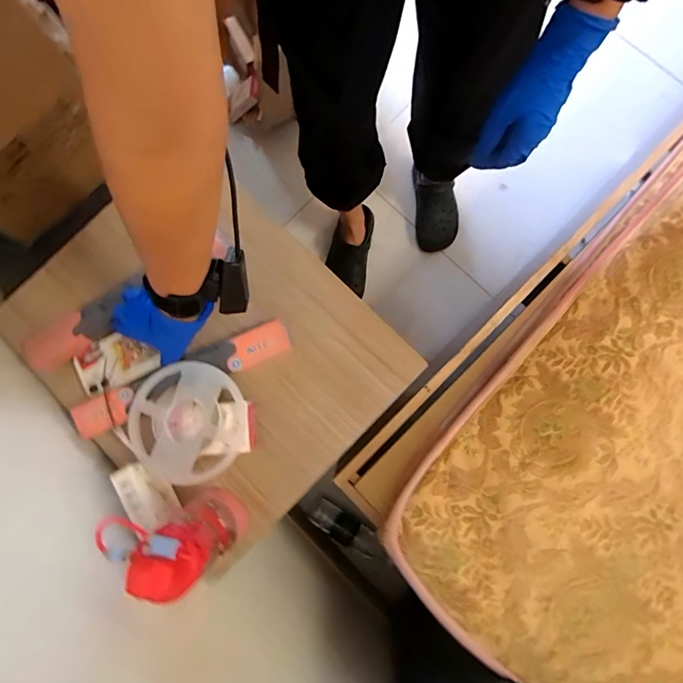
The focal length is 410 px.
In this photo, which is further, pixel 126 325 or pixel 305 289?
pixel 305 289

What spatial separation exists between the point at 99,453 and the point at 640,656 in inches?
30.69

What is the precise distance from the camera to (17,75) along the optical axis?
19.07 inches

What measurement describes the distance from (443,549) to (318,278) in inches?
16.33

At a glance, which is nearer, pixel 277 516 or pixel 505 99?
pixel 505 99

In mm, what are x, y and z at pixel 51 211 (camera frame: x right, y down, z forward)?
(-465, -209, 659)

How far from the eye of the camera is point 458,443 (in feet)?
2.017

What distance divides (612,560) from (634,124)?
0.989 m

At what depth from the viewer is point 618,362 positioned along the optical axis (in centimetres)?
60.4

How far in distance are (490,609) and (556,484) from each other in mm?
188

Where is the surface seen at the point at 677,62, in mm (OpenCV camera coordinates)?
(797, -663, 990)

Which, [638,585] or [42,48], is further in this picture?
[638,585]

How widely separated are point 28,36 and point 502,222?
39.70 inches

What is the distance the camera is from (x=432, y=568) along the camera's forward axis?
1.843 feet

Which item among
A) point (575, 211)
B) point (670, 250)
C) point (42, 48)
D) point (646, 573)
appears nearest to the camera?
point (42, 48)

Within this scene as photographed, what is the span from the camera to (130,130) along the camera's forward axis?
236mm

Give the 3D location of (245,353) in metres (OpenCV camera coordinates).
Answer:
(-0.127, 0.016, 0.547)

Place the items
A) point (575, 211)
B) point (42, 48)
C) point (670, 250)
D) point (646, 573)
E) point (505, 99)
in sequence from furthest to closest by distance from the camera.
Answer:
point (575, 211), point (670, 250), point (646, 573), point (42, 48), point (505, 99)

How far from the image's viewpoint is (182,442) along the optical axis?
54.3 centimetres

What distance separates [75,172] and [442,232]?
2.553 ft

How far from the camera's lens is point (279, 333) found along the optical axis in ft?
1.818

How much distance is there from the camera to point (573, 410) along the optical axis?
60.0 centimetres

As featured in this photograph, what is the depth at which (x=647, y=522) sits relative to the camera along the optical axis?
1.867 ft
